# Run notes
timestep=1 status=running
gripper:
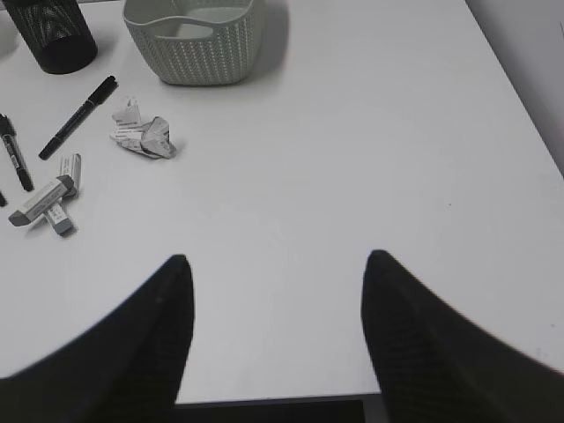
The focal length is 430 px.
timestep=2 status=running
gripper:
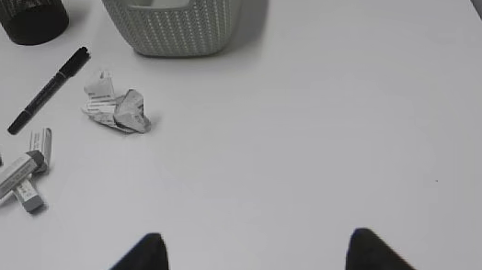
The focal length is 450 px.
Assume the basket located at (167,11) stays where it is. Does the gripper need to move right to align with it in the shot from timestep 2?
no
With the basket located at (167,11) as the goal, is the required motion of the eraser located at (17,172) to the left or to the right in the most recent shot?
right
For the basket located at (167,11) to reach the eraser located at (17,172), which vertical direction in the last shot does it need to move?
down
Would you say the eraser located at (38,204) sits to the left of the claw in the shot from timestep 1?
yes
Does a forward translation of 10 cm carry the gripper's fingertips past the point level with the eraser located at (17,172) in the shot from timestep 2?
no
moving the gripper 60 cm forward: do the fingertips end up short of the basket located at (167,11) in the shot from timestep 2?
no
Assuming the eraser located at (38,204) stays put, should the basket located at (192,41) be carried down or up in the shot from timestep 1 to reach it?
down
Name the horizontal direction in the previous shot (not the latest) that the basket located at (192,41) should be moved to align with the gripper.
right
